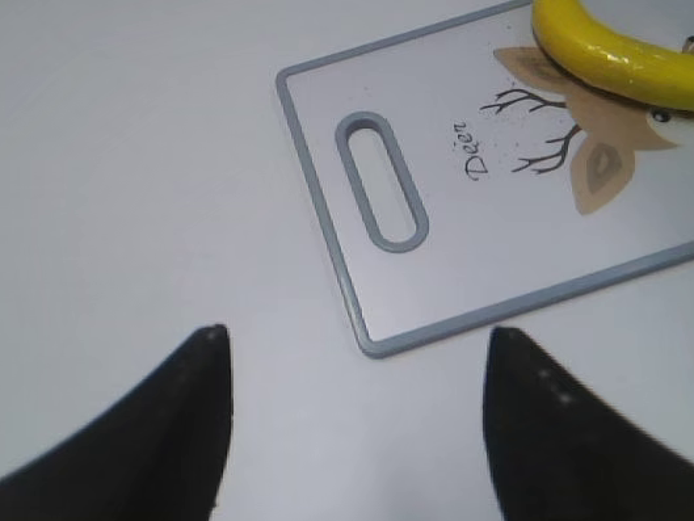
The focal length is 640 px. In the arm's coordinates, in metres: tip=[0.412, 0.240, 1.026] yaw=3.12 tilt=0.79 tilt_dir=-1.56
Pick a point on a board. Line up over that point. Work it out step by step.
Board: pixel (446, 250)
Spot straight below the gripper: (362, 460)
Error right in the image ≈ 0.052 m
Error up in the image ≈ 0.121 m
Image right, in the arm's axes = (cos(yaw), sin(yaw)) = (cos(3.12), sin(3.12)) = (-1.000, 0.022)
Image up, in the arm's axes = (-sin(yaw), cos(yaw)) = (-0.022, -1.000)
Move = error right · image right + error up · image up = 0.052 · (-1.000, 0.022) + 0.121 · (-0.022, -1.000) = (-0.055, -0.120) m
New position = tip + move = (0.412, 0.240) + (-0.055, -0.120) = (0.357, 0.120) m
Distance to move = √((-0.055)² + (-0.120)²) = 0.132 m
Already lined up (within 0.02 m)? 0.132 ≥ 0.02, so no
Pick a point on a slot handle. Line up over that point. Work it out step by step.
Slot handle: pixel (381, 180)
Spot straight below the gripper: (362, 460)
Error right in the image ≈ 0.012 m
Error up in the image ≈ 0.173 m
Image right, in the arm's axes = (cos(yaw), sin(yaw)) = (cos(3.12), sin(3.12)) = (-1.000, 0.022)
Image up, in the arm's axes = (-sin(yaw), cos(yaw)) = (-0.022, -1.000)
Move = error right · image right + error up · image up = 0.012 · (-1.000, 0.022) + 0.173 · (-0.022, -1.000) = (-0.016, -0.173) m
New position = tip + move = (0.412, 0.240) + (-0.016, -0.173) = (0.396, 0.067) m
Distance to move = √((-0.016)² + (-0.173)²) = 0.174 m
Already lined up (within 0.02 m)? 0.174 ≥ 0.02, so no
